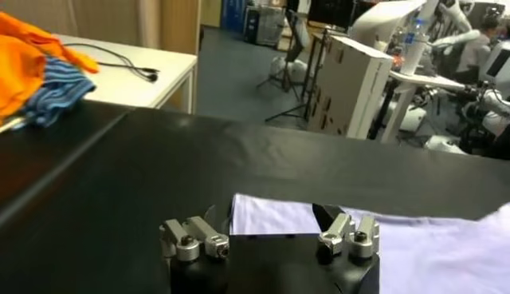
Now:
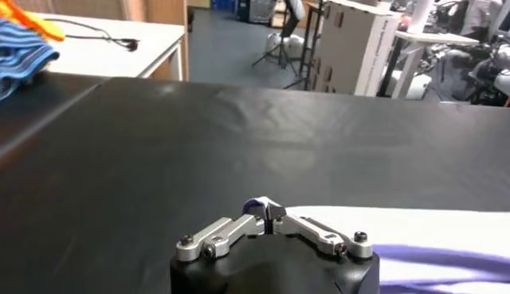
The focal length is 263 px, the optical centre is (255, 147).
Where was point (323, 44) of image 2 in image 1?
[324, 76]
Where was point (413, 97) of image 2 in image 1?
[409, 128]
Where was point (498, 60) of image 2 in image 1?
[484, 103]
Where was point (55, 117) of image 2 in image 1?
[92, 144]
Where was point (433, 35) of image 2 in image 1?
[423, 77]
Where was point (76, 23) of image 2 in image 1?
[101, 49]
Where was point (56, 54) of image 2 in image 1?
[94, 87]
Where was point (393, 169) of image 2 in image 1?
[365, 207]
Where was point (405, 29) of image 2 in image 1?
[398, 70]
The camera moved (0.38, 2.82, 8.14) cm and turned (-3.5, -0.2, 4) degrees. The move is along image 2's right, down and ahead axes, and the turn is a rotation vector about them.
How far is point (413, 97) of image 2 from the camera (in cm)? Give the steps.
Match in image 1: (409, 128)
Lens distortion: small
Corrected for the turn = (409, 128) rotated by (3.5, 0.2, -4) degrees = (409, 101)
Shift in x = 409 - 413 = -4 px, too small to triangulate
Depth ≈ 265.4 cm
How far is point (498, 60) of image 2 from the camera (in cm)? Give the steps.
Match in image 1: (484, 103)
Lens distortion: small
Corrected for the turn = (484, 103) rotated by (3.5, 0.2, -4) degrees = (485, 70)
Shift in x = 485 - 498 = -13 px
Pixels from centre = 485 - 255 = 230 px
Depth = (focal length · move right - pixels from centre · move ahead) / shift = (263 · 0.38 - 230 · 8.14) / (-13) = (99.94 - 1872.2) / (-13) = -1772.26 / (-13) = 136.3 cm
